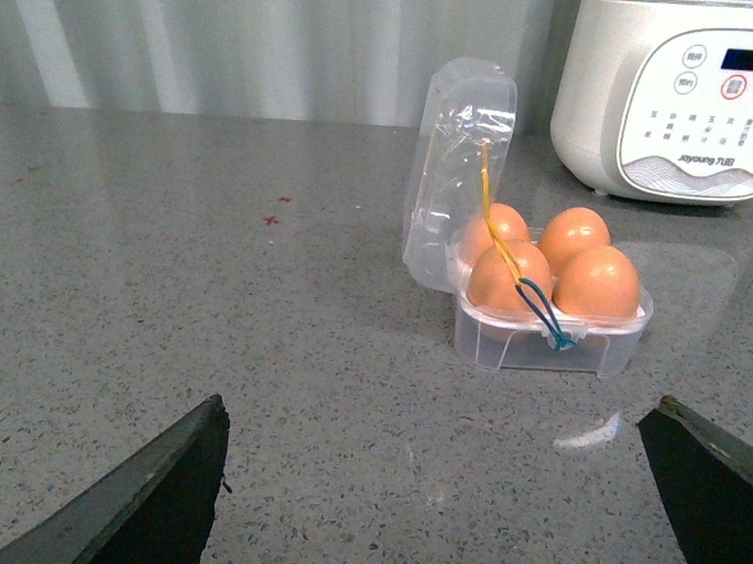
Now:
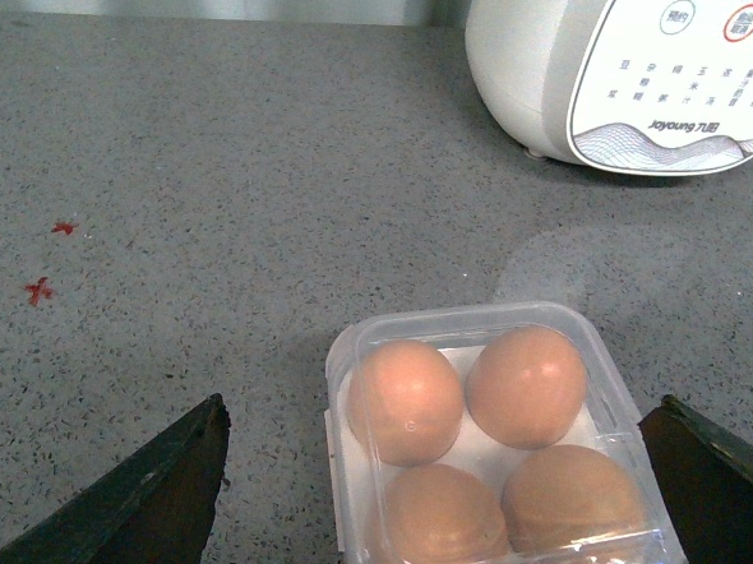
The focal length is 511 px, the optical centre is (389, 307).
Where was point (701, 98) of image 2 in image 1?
[715, 139]
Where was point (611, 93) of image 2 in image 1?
[647, 134]
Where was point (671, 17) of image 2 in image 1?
[682, 82]
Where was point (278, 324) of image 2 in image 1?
hidden
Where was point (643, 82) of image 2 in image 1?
[669, 126]
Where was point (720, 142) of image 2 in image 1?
[738, 174]
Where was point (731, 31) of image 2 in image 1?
[727, 92]
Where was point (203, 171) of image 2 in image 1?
[367, 185]
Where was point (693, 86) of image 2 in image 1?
[707, 130]
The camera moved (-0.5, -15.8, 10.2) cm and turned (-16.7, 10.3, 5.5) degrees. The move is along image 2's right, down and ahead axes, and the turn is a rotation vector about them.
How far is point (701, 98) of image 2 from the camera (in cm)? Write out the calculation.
In image 1: (715, 139)
Lens distortion: small
Corrected for the turn = (715, 139) rotated by (16.7, -10.3, -5.5) degrees = (611, -52)
Shift in y = -52 − 98 = -150 px
Pixels from centre = -52 − 307 = -359 px
Depth = (focal length × move down − pixels from centre × move ahead) ÷ shift = (511 × (-15.8) − (-359) × 10.2) ÷ (-150) = (-8073.8 − (-3661.8)) ÷ (-150) = -4412 ÷ (-150) = 29.4 cm
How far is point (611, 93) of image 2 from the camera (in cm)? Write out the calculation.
In image 1: (647, 134)
Lens distortion: small
Corrected for the turn = (647, 134) rotated by (16.7, -10.3, -5.5) degrees = (545, -58)
Shift in y = -58 − 93 = -151 px
Pixels from centre = -58 − 307 = -365 px
Depth = (focal length × move down − pixels from centre × move ahead) ÷ shift = (511 × (-15.8) − (-365) × 10.2) ÷ (-151) = (-8073.8 − (-3723)) ÷ (-151) = -4350.8 ÷ (-151) = 28.8 cm
